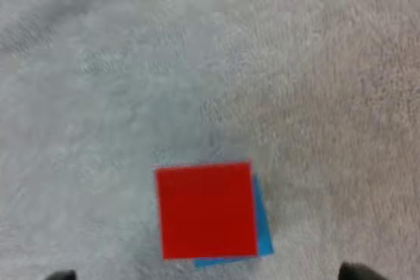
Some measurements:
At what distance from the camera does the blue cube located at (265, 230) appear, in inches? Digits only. 8.7
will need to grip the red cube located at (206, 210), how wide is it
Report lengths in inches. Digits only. 1.4
